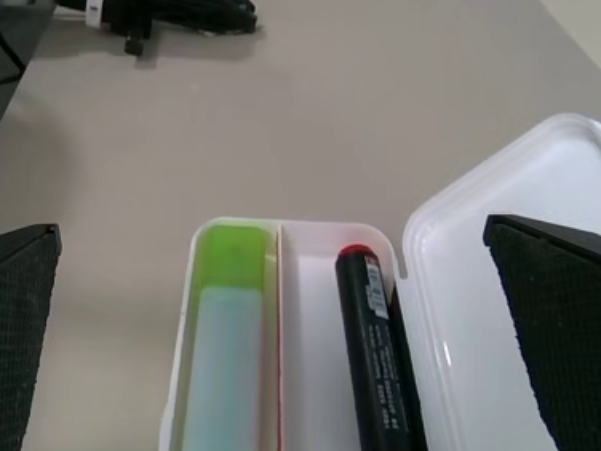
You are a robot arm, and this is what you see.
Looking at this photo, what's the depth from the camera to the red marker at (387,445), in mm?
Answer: about 200 millimetres
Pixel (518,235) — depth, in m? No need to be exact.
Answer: about 0.10 metres
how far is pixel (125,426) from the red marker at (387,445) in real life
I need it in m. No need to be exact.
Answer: about 0.09 metres
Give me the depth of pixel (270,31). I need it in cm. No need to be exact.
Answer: about 44 centimetres
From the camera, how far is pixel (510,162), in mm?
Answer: about 234 millimetres
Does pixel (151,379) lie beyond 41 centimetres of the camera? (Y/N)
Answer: N
